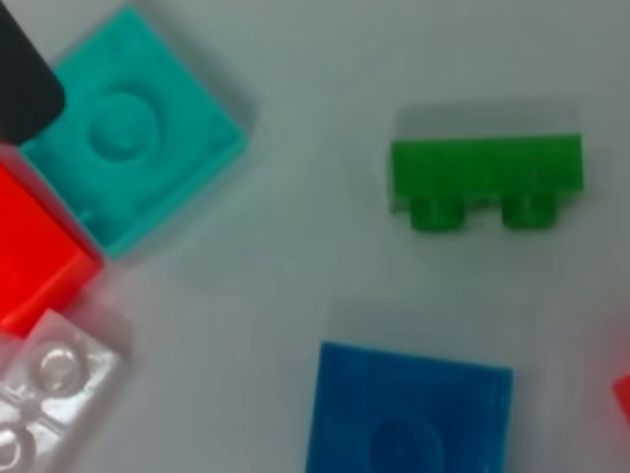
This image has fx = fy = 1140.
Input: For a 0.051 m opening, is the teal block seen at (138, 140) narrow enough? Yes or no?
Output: yes
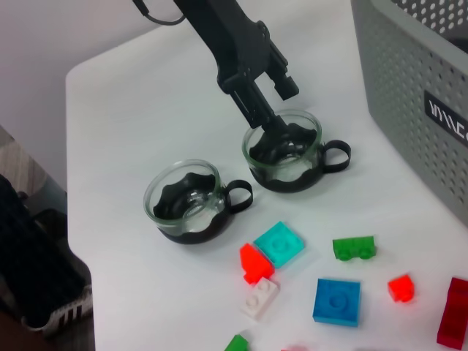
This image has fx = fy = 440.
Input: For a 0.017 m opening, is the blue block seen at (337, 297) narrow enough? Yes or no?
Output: no
